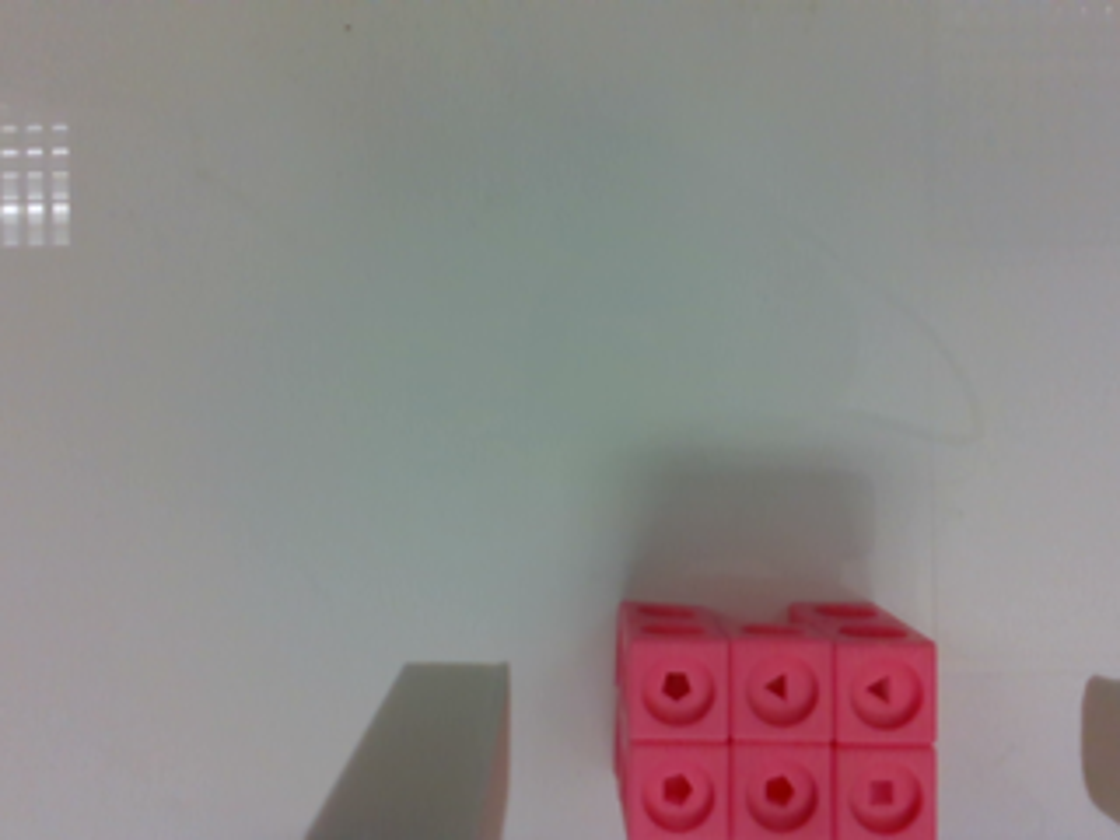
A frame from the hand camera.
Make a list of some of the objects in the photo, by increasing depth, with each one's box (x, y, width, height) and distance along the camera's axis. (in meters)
- red plastic cube block: [812, 612, 126, 134]; 0.205 m
- red plastic cube block: [728, 623, 105, 119]; 0.206 m
- red plastic cube block: [620, 602, 108, 140]; 0.207 m
- red plastic cube block: [836, 746, 102, 94]; 0.208 m
- red plastic cube block: [732, 746, 101, 94]; 0.209 m
- red plastic cube block: [623, 746, 105, 94]; 0.209 m

